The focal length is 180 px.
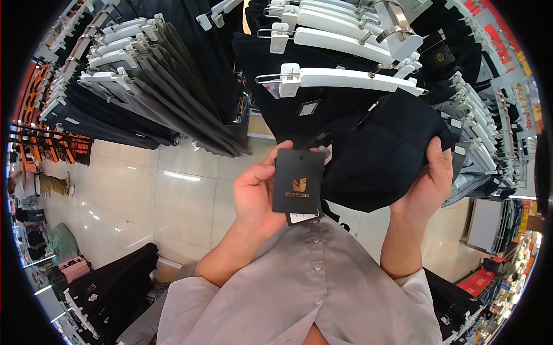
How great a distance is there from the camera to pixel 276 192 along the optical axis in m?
0.227

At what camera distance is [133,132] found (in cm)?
90.1

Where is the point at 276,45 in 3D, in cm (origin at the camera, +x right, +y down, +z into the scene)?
(-0.1, -19.3, 21.6)

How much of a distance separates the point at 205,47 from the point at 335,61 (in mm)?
510

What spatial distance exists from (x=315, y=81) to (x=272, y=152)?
110 mm

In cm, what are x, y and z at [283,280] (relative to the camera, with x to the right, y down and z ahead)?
(0.9, 16.3, 23.4)

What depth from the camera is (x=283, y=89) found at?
0.223m

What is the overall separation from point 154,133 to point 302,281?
1.275m

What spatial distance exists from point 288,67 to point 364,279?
327 mm

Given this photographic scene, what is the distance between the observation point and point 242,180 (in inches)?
8.61

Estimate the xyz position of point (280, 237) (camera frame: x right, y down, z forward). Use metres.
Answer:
(0.005, 0.126, 0.330)

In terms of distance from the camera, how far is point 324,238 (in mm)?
328

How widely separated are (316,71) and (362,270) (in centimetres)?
31.2

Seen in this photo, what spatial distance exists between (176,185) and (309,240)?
1350mm

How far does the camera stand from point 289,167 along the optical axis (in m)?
0.221

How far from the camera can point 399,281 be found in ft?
0.694

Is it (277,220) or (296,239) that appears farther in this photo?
(296,239)

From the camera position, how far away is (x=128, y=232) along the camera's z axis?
1.837 metres

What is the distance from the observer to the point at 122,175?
137.7 cm
